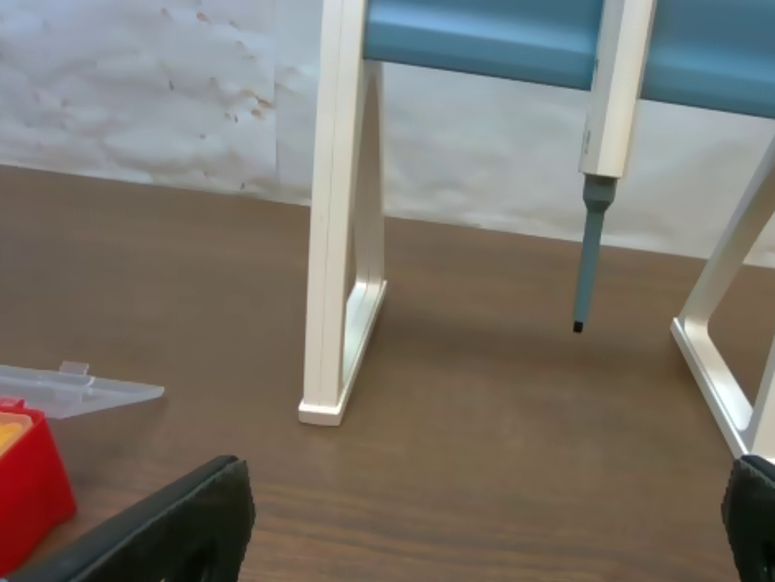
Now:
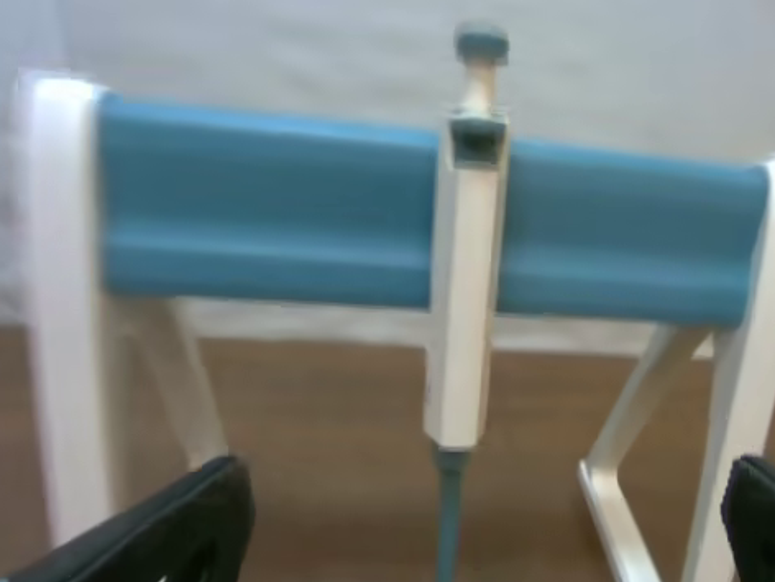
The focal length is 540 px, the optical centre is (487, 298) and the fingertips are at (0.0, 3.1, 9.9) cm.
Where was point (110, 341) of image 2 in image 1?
[361, 98]
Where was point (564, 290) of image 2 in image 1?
[696, 81]
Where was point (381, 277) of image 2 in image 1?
[558, 57]
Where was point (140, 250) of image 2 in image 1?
[387, 25]
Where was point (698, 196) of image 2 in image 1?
out of view
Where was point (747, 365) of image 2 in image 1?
out of view
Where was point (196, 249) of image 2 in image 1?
[425, 26]
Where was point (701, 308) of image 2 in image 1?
out of view
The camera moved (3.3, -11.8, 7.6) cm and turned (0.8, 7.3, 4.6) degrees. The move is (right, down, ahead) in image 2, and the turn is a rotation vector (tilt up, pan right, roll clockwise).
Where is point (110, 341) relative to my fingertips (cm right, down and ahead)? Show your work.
Match in image 1: (361, 98)
Lens distortion: small
With the camera's turn undone = (361, 98) rotated by (-0.8, -7.3, -4.6) degrees = (271, 112)
Disparity in y = 112 - 341 = -229 px
Pixels from centre = 112 - 298 = -186 px
Depth = (focal length * move down - pixels from centre * move ahead) / disparity = (540 * (-11.8) - (-186) * 7.6) / (-229) = (-6372 - (-1413.6)) / (-229) = -4958.4 / (-229) = 21.7 cm
Right of the camera ≈ -15.3 cm
Down from the camera ≈ 1.7 cm
From the fingertips = (right, down, depth) - fingertips = (-15.3, 1.7, 21.7) - (0.0, 3.1, 9.9) = (-15.3, -1.4, 11.8) cm
Between the fingers? no
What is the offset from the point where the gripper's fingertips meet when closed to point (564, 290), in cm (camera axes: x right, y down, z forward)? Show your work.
Match in image 1: (696, 81)
Lens distortion: small
With the camera's turn undone = (696, 81) rotated by (-0.8, -7.3, -4.6) degrees = (603, 85)
Disparity in y = 85 - 290 = -205 px
Pixels from centre = 85 - 298 = -213 px
Depth = (focal length * move down - pixels from centre * move ahead) / disparity = (540 * (-11.8) - (-213) * 7.6) / (-205) = (-6372 - (-1618.8)) / (-205) = -4753.2 / (-205) = 23.2 cm
Right of the camera = (x - centre x) * depth / focal length = (564 - 487) * 23.2 / 540 = 3.3 cm
Down from the camera = (y - centre y) * depth / focal length = (290 - 298) * 23.2 / 540 = -0.3 cm
From the fingertips = (right, down, depth) - fingertips = (3.3, -0.3, 23.2) - (0.0, 3.1, 9.9) = (3.3, -3.4, 13.3) cm
Between the fingers? no
